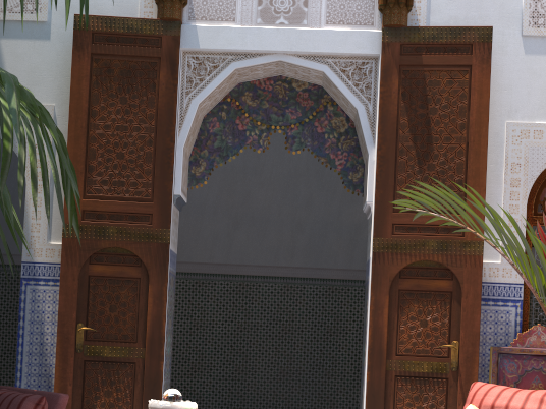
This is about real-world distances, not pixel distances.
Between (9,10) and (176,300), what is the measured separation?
3.17m

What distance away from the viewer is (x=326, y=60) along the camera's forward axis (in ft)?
16.4

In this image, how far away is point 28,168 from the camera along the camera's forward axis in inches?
195

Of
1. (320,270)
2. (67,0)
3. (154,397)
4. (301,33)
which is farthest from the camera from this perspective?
(320,270)

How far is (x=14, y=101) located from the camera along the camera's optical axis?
3.48 meters

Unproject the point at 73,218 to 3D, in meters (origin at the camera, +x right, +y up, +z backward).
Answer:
(-0.89, -0.06, -4.00)

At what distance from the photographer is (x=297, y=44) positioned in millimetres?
5004

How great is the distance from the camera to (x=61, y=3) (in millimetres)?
5102

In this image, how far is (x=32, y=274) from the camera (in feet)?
15.9

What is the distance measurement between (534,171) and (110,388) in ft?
8.34

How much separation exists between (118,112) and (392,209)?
1.55m

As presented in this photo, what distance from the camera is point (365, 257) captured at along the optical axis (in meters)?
7.59

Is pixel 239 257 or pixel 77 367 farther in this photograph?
pixel 239 257

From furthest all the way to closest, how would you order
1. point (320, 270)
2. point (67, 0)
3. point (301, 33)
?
point (320, 270) > point (301, 33) > point (67, 0)

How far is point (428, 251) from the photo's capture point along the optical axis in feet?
15.5

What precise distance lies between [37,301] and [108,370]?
56 centimetres

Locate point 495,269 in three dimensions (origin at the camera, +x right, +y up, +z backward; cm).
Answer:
(119, -35, -479)

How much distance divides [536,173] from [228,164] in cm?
340

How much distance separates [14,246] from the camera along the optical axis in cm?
768

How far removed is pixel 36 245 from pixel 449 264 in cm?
223

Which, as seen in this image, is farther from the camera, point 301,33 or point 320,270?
point 320,270

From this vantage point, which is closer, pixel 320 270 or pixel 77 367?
pixel 77 367

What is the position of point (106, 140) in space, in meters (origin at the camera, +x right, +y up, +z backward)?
(-0.89, 0.34, -4.86)
